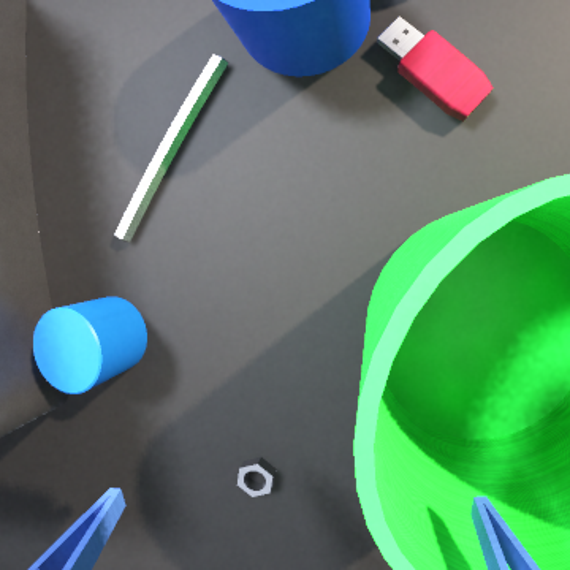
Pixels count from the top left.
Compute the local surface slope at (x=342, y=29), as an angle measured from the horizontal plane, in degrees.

90

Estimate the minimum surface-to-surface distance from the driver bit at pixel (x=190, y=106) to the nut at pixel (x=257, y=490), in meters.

0.09

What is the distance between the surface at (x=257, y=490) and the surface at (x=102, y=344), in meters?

0.08

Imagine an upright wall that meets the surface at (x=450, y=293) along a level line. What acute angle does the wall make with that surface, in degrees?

90

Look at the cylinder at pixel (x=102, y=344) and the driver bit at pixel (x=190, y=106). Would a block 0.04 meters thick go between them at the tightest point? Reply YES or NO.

NO

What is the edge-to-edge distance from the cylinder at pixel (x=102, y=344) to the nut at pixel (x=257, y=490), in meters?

0.06

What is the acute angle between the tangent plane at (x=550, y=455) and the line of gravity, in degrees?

0

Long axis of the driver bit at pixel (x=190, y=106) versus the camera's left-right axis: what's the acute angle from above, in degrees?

60

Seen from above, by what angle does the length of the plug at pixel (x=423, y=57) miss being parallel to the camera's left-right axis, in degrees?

42

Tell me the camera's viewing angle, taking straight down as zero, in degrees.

12

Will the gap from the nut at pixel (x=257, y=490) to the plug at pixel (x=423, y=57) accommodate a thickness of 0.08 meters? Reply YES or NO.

YES

